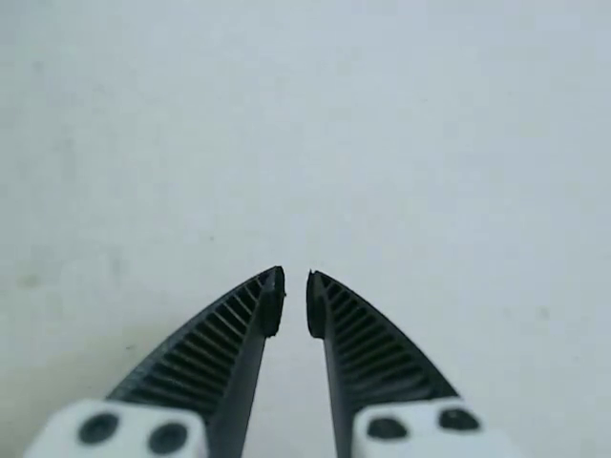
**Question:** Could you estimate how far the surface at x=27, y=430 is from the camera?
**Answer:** 16.0 cm

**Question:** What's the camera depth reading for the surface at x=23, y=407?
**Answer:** 16.4 cm

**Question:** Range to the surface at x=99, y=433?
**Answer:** 7.2 cm

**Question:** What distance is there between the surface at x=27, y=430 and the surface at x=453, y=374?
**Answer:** 17.4 cm

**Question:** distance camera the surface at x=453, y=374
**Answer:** 19.5 cm

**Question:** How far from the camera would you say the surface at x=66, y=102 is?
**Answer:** 22.5 cm

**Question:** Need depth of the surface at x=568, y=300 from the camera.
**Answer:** 22.7 cm

